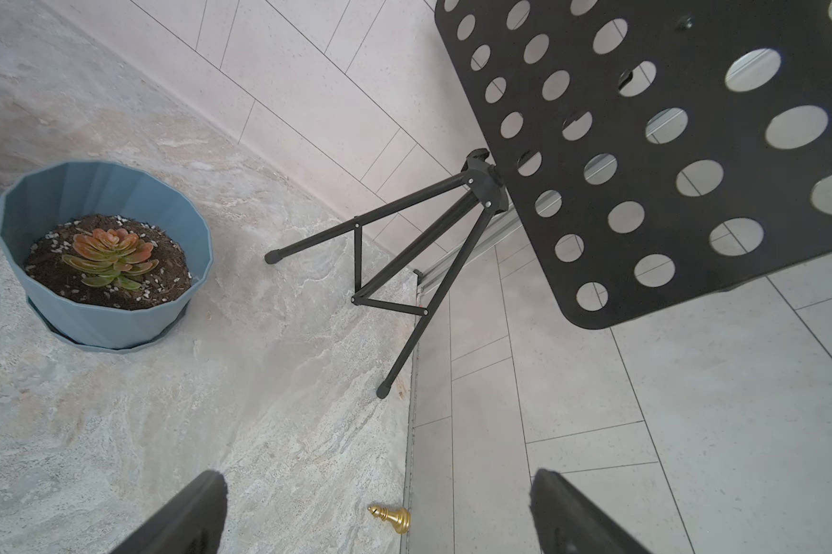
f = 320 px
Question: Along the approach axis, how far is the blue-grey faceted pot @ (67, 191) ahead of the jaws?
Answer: 22.7 cm.

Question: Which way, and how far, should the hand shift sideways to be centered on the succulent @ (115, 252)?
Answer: 23.9 cm left.

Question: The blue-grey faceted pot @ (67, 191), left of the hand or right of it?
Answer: Left.

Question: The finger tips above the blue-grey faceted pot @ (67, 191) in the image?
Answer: No.

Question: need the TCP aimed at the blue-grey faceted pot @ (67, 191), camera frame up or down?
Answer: Up.

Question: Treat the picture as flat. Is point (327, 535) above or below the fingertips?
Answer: Below.

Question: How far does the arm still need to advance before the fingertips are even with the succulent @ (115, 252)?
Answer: 21.4 cm.

